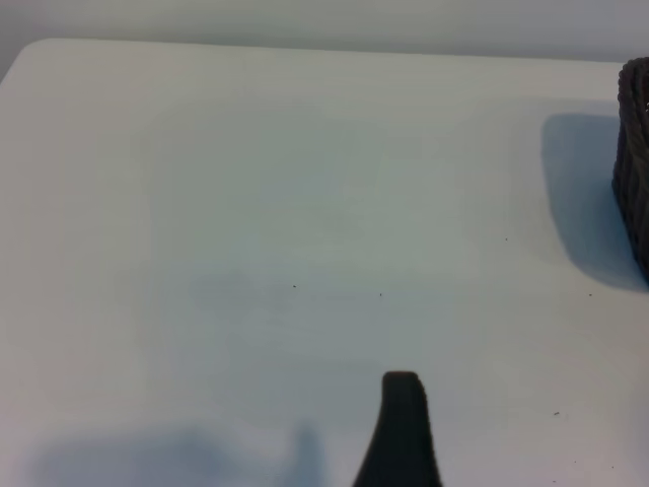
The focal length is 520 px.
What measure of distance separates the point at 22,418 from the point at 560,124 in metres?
0.370

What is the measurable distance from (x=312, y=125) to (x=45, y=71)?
217 millimetres

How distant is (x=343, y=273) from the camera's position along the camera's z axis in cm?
28.9

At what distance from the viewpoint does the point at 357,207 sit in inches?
12.59

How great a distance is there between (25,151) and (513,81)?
0.355 metres

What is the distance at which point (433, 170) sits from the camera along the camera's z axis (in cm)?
34.2

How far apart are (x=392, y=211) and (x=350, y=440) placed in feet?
0.453

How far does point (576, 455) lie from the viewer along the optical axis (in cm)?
23.0

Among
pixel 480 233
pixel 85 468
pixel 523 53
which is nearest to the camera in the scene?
pixel 85 468

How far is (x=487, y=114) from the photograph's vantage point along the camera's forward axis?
0.382 m

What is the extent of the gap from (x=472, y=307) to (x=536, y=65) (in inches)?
9.90

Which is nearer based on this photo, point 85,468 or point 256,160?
point 85,468

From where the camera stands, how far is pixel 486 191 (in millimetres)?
331

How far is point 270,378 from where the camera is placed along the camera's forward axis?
0.821 feet

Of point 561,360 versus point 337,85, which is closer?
point 561,360

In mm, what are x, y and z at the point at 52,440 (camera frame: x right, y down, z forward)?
(-122, 92, 231)

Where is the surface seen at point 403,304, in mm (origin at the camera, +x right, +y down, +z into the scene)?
(38, 39, 276)

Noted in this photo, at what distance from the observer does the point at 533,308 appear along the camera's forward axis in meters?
0.276

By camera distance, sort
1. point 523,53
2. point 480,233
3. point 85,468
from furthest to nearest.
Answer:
point 523,53 → point 480,233 → point 85,468

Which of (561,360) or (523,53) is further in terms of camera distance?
(523,53)

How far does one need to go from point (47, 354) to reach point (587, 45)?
48.4cm

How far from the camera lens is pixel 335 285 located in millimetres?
283

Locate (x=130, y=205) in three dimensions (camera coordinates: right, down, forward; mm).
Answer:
(-121, -15, 318)
